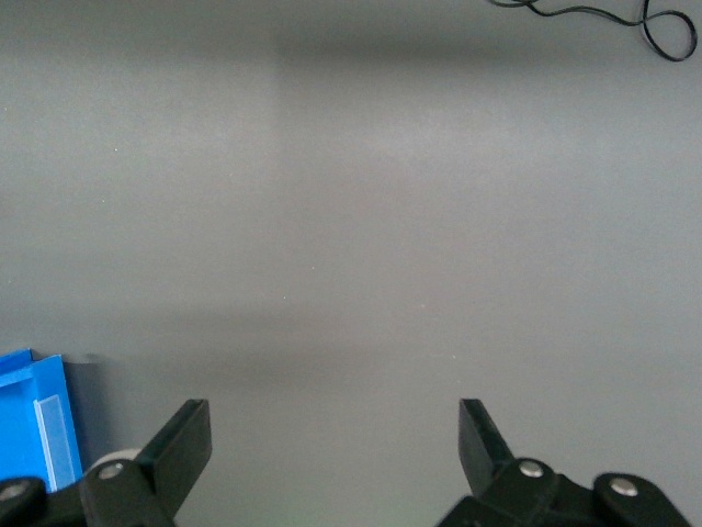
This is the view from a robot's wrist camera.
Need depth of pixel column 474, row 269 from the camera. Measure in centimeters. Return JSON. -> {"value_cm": 57.6}
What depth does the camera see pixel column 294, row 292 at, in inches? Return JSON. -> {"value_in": 23.0}
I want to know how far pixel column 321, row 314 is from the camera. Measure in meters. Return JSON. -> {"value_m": 0.589}
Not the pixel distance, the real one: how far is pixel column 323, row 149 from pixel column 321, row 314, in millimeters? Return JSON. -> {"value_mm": 221}
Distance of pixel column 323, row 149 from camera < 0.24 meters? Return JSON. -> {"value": false}
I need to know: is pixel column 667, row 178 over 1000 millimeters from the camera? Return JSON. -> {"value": false}
